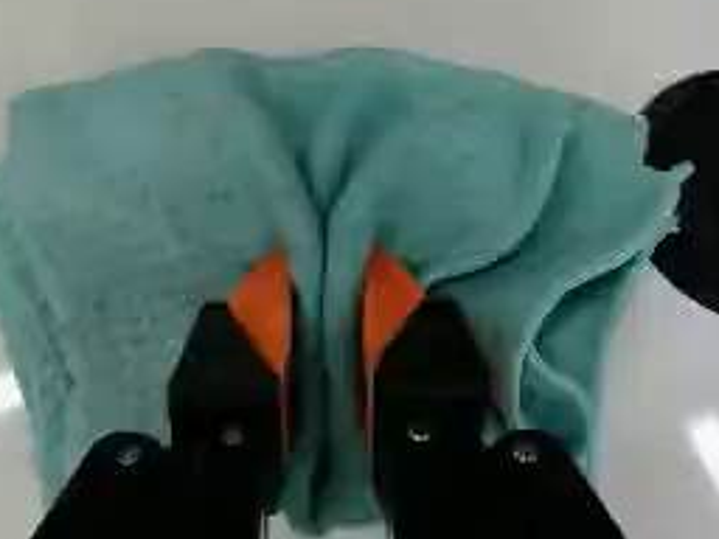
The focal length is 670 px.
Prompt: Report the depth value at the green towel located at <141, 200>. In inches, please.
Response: 7.8in.

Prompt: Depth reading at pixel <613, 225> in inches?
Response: 7.6in.

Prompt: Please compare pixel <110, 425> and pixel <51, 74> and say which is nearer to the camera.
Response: Pixel <110, 425>.

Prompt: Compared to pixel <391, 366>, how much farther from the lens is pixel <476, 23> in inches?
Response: 3.8in.

